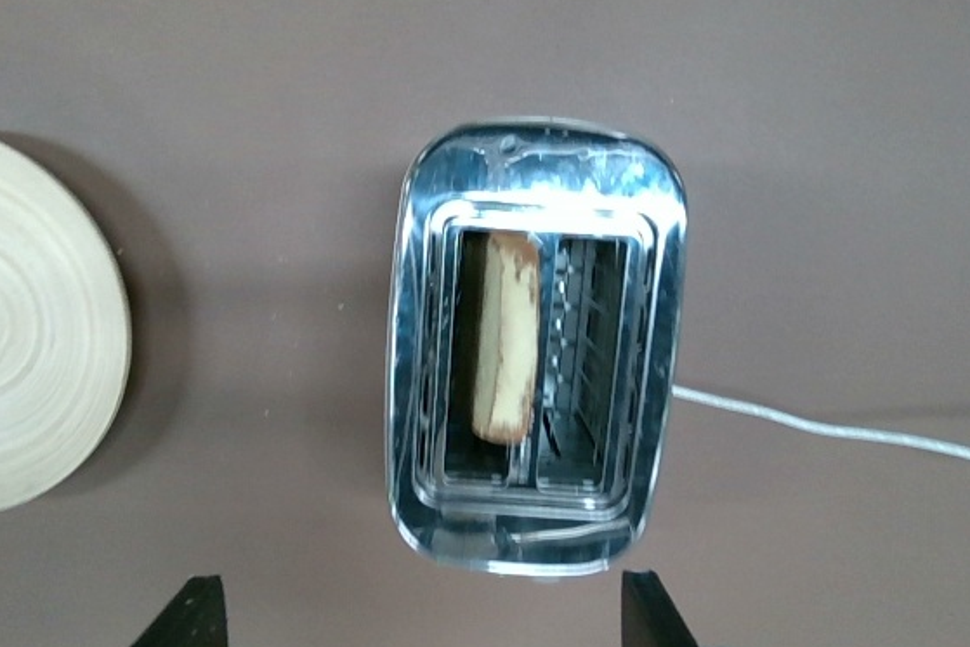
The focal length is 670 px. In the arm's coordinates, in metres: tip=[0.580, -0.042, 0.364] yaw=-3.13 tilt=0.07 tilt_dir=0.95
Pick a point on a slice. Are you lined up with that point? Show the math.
Slice: at (502, 382)
Going straight down, the gripper lands at: (470, 334)
Gap right in the image ≈ 0.022 m
Gap up in the image ≈ 0.006 m (as if seen from straight overhead; perspective puts the point's pixel below the landing spot)
Image right, in the arm's axes = (cos(yaw), sin(yaw)) = (cos(-3.13), sin(-3.13)) = (-1.000, -0.012)
Image up, in the arm's axes = (-sin(yaw), cos(yaw)) = (0.012, -1.000)
Move = gap right × image right + gap up × image up = 0.022 × (-1.000, -0.012) + 0.006 × (0.012, -1.000) = (-0.022, -0.006) m
Target = tip + move = (0.580, -0.042) + (-0.022, -0.006) = (0.558, -0.048) m
Length of the move = √((-0.022)² + (-0.006)²) = 0.023 m
Lined up (within 0.02 m)? 0.023 ≥ 0.02, so no
